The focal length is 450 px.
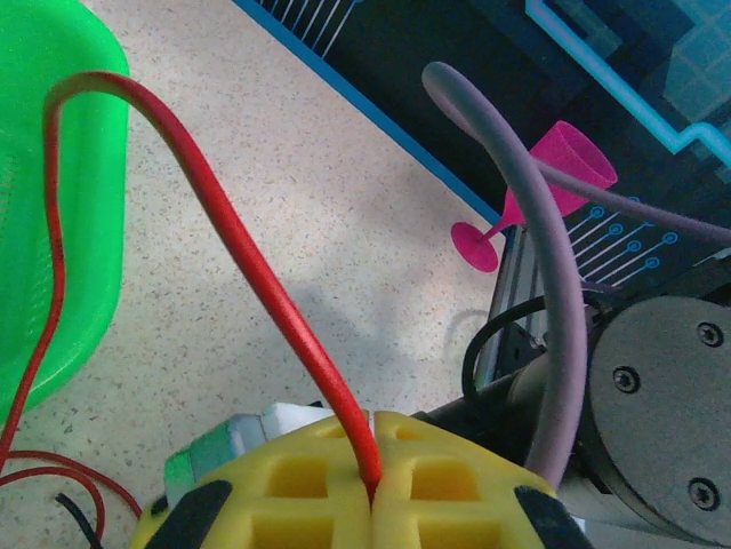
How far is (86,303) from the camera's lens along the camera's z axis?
172 mm

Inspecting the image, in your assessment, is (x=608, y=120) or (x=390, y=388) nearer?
(x=390, y=388)

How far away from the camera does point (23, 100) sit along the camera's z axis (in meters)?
0.28

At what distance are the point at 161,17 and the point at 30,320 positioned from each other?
1.231ft

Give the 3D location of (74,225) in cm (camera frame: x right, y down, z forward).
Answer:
(-12.8, -2.1, 19.5)

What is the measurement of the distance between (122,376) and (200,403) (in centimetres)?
4.7

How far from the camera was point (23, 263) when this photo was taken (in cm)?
24.9

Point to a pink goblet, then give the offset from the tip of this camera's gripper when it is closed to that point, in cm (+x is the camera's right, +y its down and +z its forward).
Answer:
(564, 151), offset (18.8, -15.0, 32.7)

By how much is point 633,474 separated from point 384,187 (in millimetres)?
442

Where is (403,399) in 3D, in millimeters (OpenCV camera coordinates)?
(31, 101, 359)

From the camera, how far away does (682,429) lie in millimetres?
105

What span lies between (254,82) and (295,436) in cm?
48.6

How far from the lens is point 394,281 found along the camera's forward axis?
0.43m

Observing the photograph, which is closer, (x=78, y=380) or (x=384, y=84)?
(x=78, y=380)

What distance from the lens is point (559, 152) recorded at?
1.401 feet

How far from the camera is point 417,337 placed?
1.336 ft

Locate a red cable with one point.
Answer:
(234,235)

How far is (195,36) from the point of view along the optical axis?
1.558ft

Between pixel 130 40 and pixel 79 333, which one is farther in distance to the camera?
pixel 130 40
